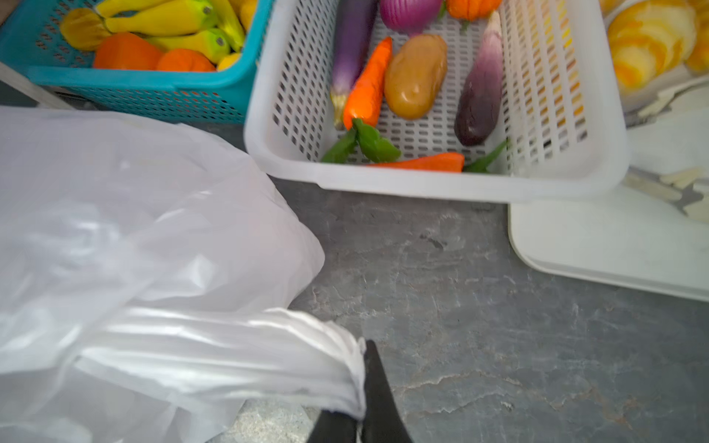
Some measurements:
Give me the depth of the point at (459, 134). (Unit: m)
0.254 meters.

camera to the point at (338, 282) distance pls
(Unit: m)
0.253 meters.

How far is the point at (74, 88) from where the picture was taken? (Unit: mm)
226 millimeters.

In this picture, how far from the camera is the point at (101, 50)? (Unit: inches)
10.9 inches.

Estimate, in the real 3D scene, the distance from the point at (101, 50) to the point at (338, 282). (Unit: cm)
35.8 centimeters.

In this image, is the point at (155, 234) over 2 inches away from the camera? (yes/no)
Yes.

